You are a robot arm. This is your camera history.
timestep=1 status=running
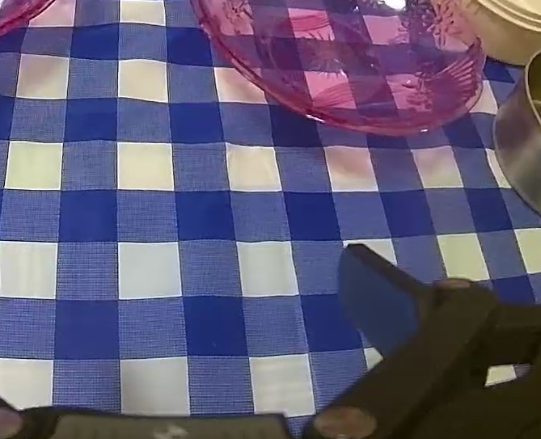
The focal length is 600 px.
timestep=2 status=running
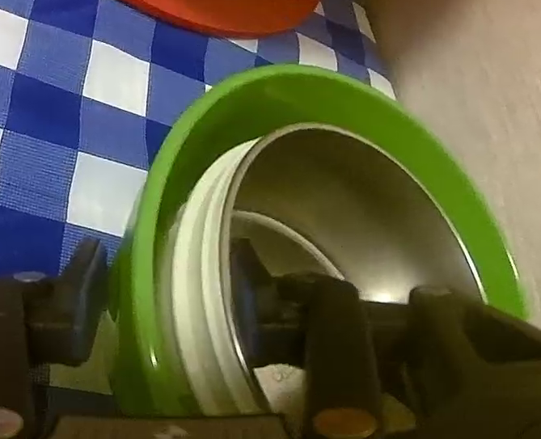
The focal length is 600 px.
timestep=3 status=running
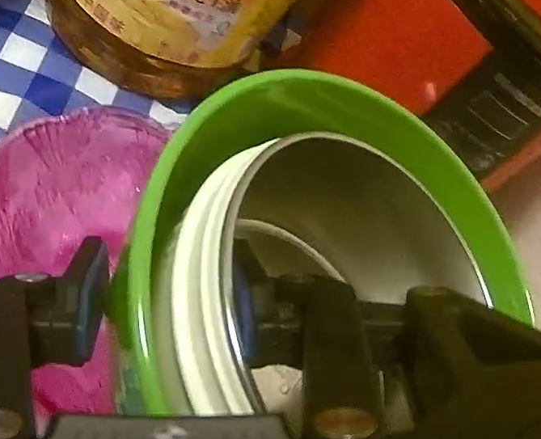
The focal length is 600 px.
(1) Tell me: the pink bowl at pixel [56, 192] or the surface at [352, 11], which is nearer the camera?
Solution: The pink bowl at pixel [56, 192] is nearer the lens.
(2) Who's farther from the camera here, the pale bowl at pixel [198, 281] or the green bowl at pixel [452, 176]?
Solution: My answer is the green bowl.
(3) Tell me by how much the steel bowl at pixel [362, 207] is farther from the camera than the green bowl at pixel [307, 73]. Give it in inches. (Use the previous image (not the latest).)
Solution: 1.1 inches.
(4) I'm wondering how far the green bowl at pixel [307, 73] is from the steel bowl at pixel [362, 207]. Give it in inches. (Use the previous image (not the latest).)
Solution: The distance is about 2.0 inches.
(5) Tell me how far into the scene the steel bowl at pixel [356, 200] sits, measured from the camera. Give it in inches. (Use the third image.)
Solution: It's roughly 7.6 inches from the lens.
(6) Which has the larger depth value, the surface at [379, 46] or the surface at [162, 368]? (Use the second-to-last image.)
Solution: The surface at [379, 46], by depth.
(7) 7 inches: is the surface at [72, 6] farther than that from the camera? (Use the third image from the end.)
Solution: yes
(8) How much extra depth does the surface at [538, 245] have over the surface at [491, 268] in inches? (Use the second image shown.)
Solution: Looks like 3.3 inches.
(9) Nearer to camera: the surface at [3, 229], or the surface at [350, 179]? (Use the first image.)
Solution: the surface at [3, 229]
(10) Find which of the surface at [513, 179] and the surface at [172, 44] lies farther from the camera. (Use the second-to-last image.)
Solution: Probably the surface at [513, 179].
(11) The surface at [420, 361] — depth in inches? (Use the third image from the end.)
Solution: It's 3.1 inches away.
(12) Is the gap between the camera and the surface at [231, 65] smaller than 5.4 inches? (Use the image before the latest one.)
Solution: no
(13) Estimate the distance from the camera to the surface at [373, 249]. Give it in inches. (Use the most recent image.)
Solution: The surface at [373, 249] sits about 8.0 inches away.
